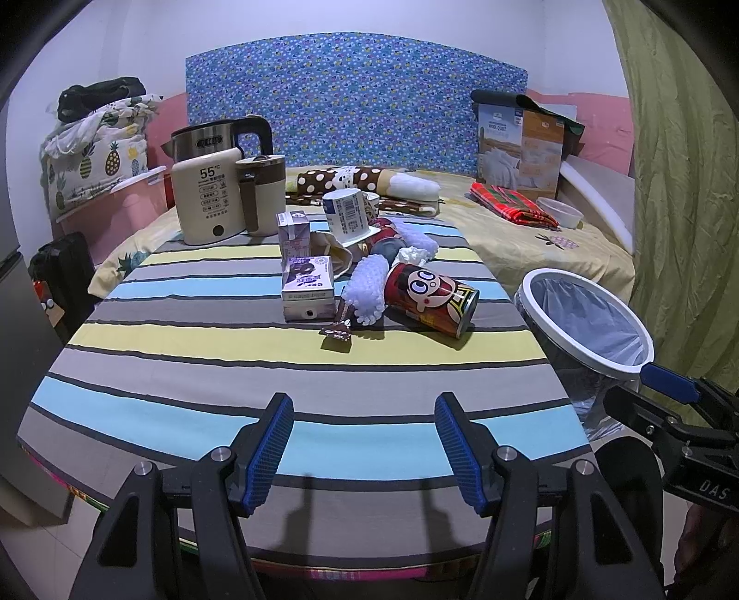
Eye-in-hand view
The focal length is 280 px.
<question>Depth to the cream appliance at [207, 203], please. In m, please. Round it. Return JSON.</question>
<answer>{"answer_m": 0.39}</answer>
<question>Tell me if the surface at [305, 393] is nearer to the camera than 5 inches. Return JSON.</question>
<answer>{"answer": false}</answer>
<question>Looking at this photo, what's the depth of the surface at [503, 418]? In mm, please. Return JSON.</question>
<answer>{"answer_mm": 194}</answer>
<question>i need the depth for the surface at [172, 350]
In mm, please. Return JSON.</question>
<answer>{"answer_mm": 231}</answer>
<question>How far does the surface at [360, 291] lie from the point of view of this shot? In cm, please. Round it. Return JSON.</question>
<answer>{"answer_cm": 25}</answer>
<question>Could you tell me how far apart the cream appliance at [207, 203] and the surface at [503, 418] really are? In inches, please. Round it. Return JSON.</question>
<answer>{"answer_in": 20}</answer>
